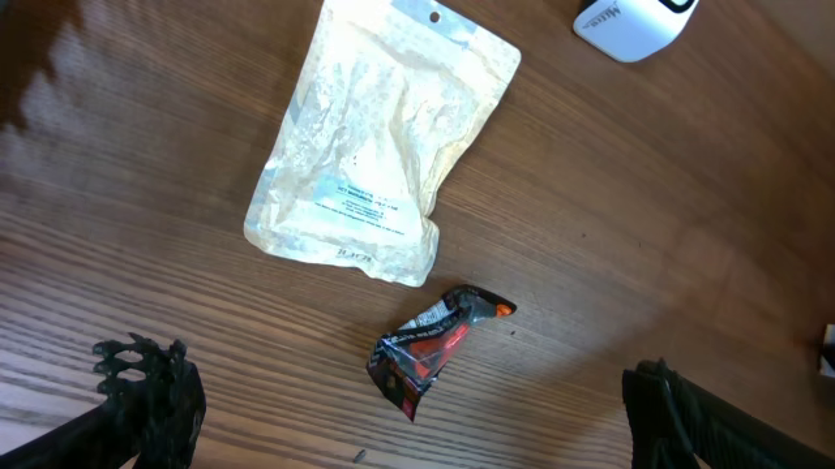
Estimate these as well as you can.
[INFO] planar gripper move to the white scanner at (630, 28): 20 centimetres right, 7 centimetres up
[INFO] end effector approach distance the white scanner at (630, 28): 36 centimetres
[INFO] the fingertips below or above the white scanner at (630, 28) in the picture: below
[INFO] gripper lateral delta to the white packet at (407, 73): 1 centimetre left
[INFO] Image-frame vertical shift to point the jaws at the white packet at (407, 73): up
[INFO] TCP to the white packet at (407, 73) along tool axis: 27 centimetres
